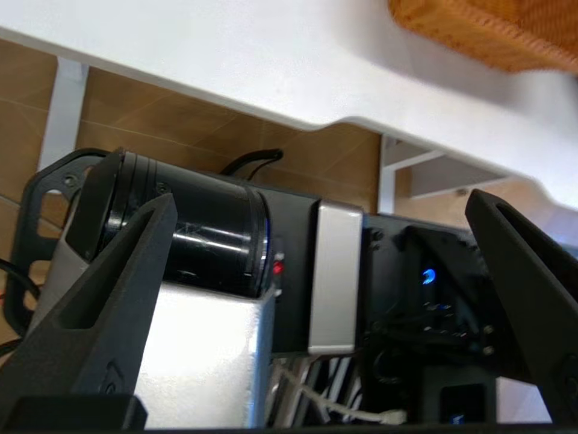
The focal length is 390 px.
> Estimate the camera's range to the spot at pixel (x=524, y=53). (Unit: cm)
The camera is 43.2 centimeters from the spot at pixel (x=524, y=53).
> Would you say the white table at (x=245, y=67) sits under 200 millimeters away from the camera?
no
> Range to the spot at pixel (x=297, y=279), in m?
That's 0.361 meters.
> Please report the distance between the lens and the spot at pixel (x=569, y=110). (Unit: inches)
23.9 inches or so.
